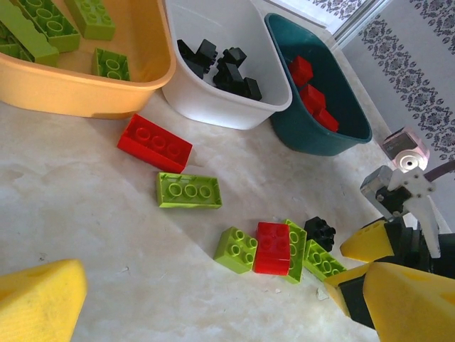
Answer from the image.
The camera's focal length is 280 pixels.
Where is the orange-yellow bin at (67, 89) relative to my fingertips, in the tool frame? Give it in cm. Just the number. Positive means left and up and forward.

[12.1, 3.6, 14.8]

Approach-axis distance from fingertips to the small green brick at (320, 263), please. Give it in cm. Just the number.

16.5

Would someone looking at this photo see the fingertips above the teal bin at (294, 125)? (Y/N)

N.

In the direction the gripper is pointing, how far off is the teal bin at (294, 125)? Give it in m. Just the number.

0.297

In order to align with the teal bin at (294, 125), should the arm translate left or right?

right

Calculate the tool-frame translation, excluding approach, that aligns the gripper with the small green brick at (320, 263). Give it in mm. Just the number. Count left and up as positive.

[-106, -153]

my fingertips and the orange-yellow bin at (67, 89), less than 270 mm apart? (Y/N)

Y.

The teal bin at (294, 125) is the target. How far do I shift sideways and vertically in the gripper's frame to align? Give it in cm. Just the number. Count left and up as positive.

[-9.3, -3.5]

